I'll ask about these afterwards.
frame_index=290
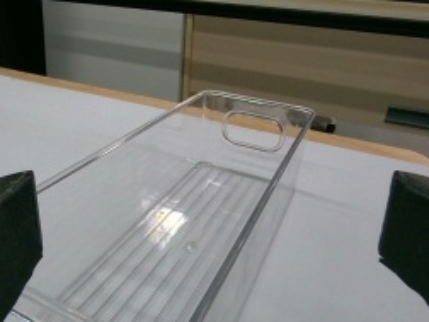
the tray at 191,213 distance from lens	11.2 in
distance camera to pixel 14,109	17.7 in
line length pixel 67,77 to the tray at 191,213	68.1 in
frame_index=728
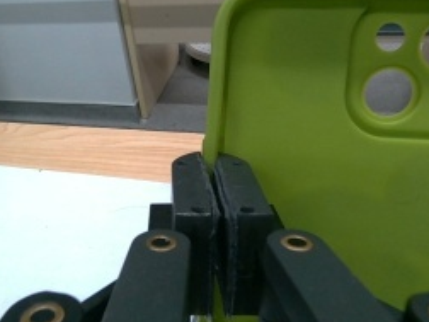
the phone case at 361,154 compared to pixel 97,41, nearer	The phone case at 361,154
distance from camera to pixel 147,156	13.3 in
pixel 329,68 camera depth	3.8 in
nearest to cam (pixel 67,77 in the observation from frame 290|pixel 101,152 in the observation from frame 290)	Pixel 101,152 in the observation from frame 290
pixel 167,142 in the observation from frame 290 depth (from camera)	11.4 in
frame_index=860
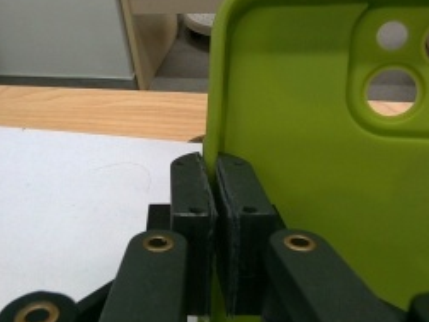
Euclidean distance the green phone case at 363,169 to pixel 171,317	3.1 in
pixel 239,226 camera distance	2.9 in
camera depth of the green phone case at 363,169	4.4 in
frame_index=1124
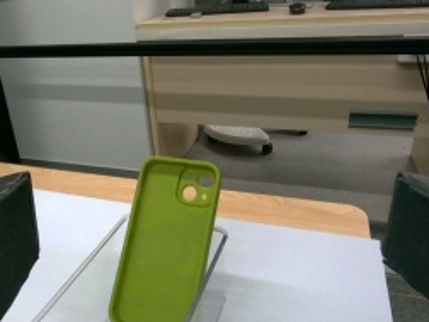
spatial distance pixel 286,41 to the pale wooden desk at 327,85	15.7 in
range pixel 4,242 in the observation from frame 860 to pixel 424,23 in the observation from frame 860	8.4 in
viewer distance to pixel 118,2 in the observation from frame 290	48.5 in
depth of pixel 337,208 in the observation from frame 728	4.4 in
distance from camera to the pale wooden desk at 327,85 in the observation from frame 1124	54.0 in
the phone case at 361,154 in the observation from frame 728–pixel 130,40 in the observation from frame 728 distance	52.5 in
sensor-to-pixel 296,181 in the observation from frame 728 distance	4.3 in
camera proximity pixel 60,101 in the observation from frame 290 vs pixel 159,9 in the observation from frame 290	Pixel 60,101 in the observation from frame 290
